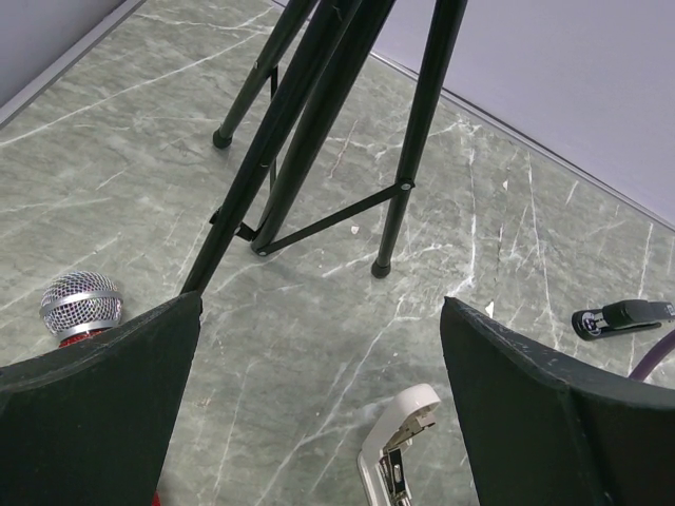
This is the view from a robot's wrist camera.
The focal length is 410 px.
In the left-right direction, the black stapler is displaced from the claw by 13 inches right.
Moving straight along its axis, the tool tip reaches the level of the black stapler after 6 inches.
